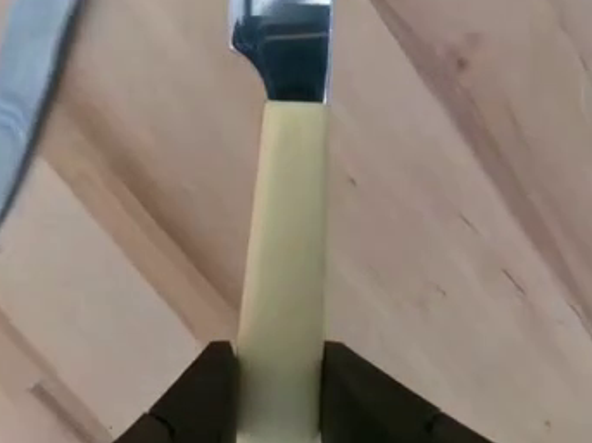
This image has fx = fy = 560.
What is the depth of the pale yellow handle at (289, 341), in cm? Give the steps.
Actual size ~ 1.4 cm
Endpoints: (237, 340), (321, 343)
Size in pixels = sqrt((321 - 237)**2 + (343 - 340)**2) = 84 px
Depth = focal length * actual size / size in pixels = 560 * 1.4 / 84 = 9.3 cm
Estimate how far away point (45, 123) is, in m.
0.15
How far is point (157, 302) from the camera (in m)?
0.17
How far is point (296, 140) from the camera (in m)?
0.09
